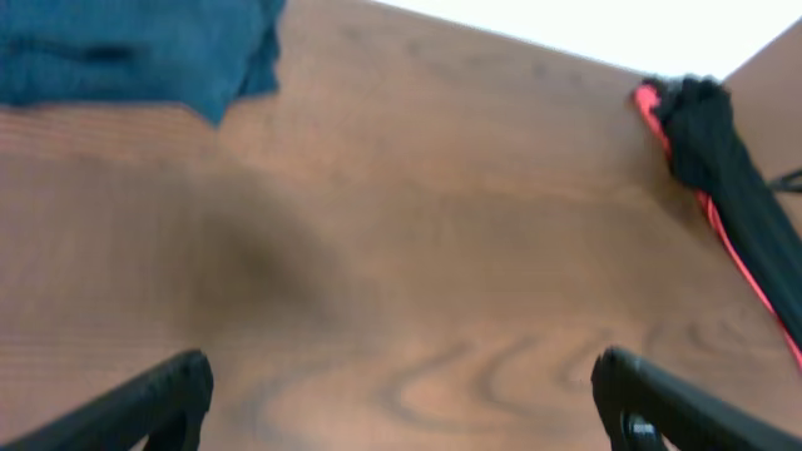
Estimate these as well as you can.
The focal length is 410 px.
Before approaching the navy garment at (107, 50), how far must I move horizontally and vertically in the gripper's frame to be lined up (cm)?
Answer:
You'd move 25.4 centimetres left and 5.6 centimetres up.
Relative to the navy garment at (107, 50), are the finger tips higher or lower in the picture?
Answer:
The finger tips are lower in the picture.
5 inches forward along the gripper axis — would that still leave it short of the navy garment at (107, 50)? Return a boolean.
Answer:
true
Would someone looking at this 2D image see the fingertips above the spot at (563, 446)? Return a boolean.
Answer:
True.
